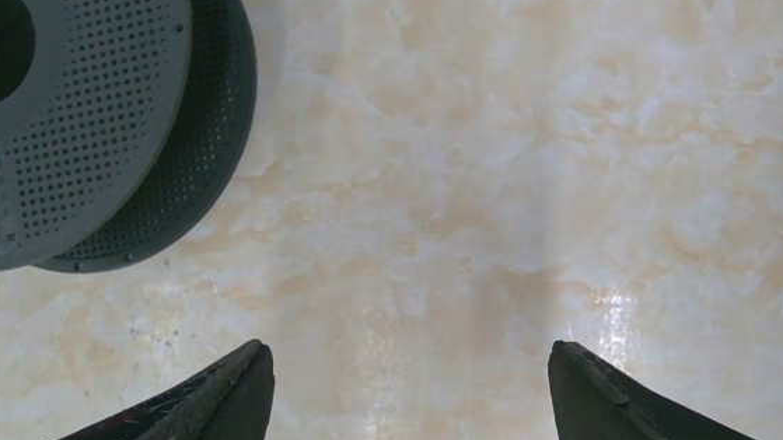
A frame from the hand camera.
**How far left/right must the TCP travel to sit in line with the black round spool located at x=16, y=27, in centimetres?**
left: 18.8

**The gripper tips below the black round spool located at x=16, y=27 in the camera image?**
yes

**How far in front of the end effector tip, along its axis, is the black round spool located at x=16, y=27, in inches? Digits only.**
7.3

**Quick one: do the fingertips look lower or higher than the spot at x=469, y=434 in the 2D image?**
higher

